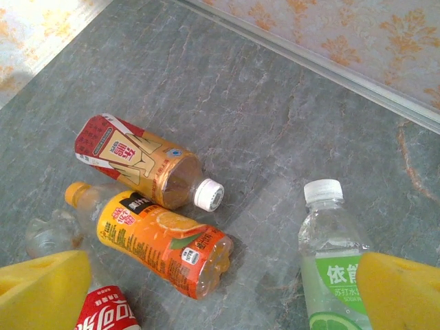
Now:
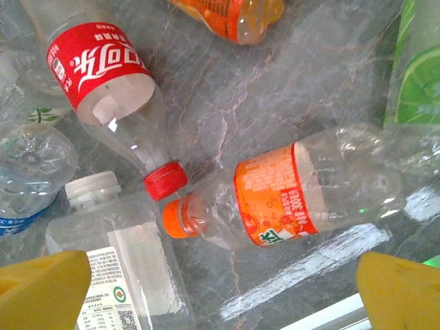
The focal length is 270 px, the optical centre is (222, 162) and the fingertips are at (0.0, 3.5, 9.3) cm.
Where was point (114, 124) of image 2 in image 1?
out of view
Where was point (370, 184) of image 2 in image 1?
out of view
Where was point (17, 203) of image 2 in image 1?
out of view
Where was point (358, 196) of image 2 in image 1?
out of view
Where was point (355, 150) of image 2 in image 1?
out of view
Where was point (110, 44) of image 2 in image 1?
[106, 306]
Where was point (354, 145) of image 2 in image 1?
out of view
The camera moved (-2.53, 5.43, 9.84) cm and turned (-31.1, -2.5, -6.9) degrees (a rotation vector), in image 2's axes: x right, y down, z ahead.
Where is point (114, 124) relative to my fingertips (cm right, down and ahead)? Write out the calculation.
In image 1: out of view, so can't triangulate
Depth ≈ 18.1 cm
Right of the camera = (x - centre x) × depth / focal length = (114 - 222) × 18.1 / 270 = -7.2 cm
Down from the camera = (y - centre y) × depth / focal length = (124 - 162) × 18.1 / 270 = -2.5 cm
From the fingertips = (right, down, depth) - fingertips = (-7.2, -2.5, 18.1) - (0.0, 3.5, 9.3) = (-7.2, -6.0, 8.8) cm
Would the fingertips close on that exact spot? no
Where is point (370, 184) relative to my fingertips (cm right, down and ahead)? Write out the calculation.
In image 1: out of view, so can't triangulate
Depth ≈ 13.2 cm
Right of the camera = (x - centre x) × depth / focal length = (370 - 222) × 13.2 / 270 = 7.2 cm
Down from the camera = (y - centre y) × depth / focal length = (184 - 162) × 13.2 / 270 = 1.1 cm
From the fingertips = (right, down, depth) - fingertips = (7.2, 1.1, 13.2) - (0.0, 3.5, 9.3) = (7.2, -2.4, 3.9) cm
Would the fingertips close on that exact spot? no
